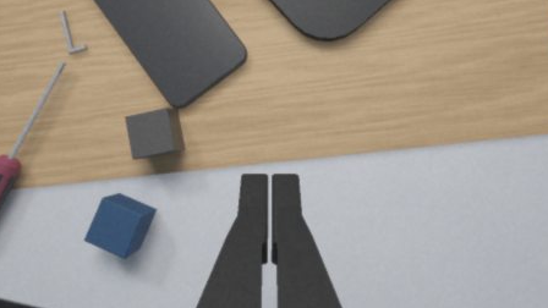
How far are the gripper fingertips from the phone at pixel (159, 10) in inches?
=> 7.9
How far are the gripper fingertips from the cube at pixel (154, 133) in inches?
=> 5.7
How far are the gripper fingertips from the hex key at pixel (69, 36) in inches?
=> 9.3
How far are the gripper fingertips from the block at pixel (120, 225) in inches?
=> 6.4
How far are the gripper fingertips from the surface at (482, 143) in inches?
=> 8.3
